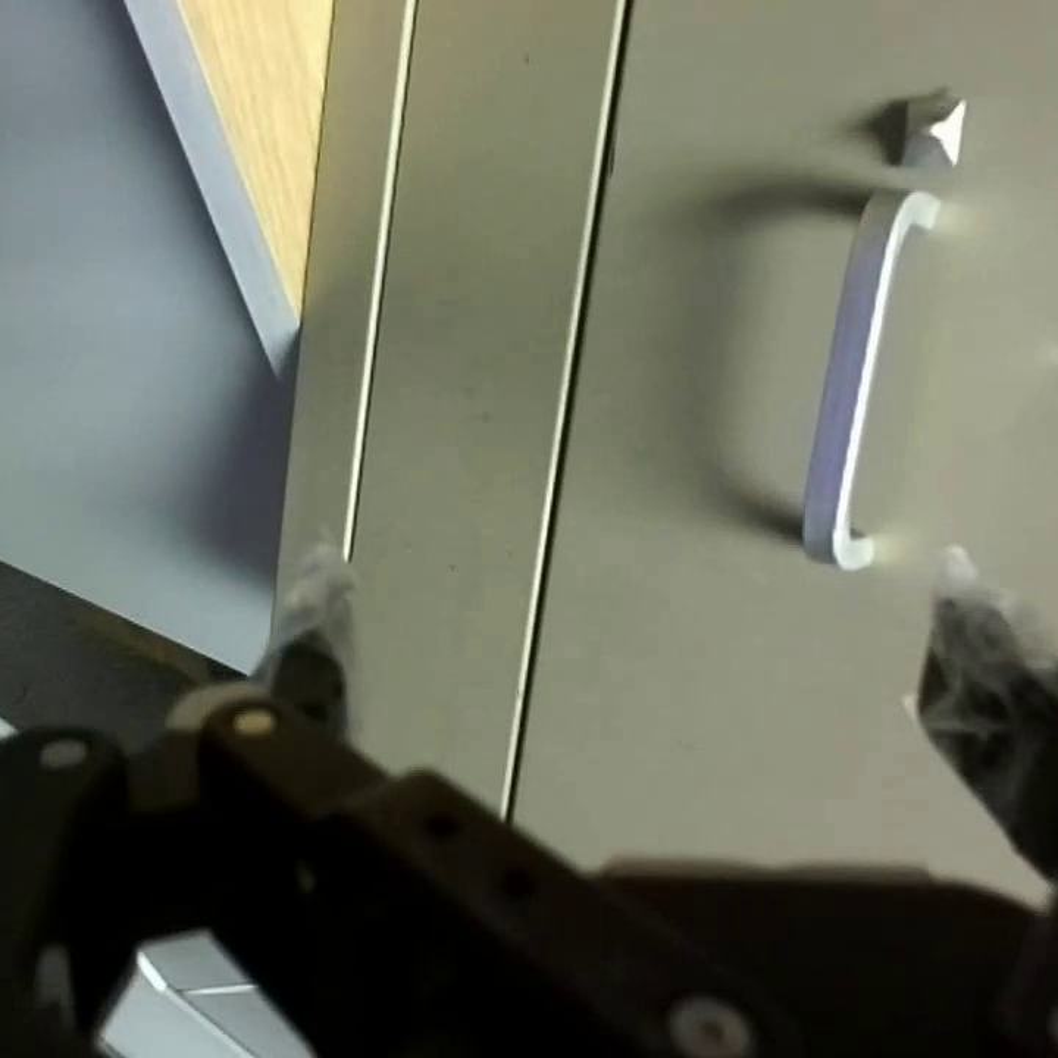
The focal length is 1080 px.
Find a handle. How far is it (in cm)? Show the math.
Pixel: (898, 210)
Edge pixels: (830, 563), (901, 191)
Span in pixels = √((901 - 830)² + (563 - 191)²) = 379 px
Physical span ≈ 8.7 cm
Distance from the camera = focal length · physical span / span in pixels = 1080 · 8.7 / 379 = 24.8 cm
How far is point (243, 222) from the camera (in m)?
0.392
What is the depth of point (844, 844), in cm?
29.6
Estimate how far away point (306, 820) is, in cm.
9.6
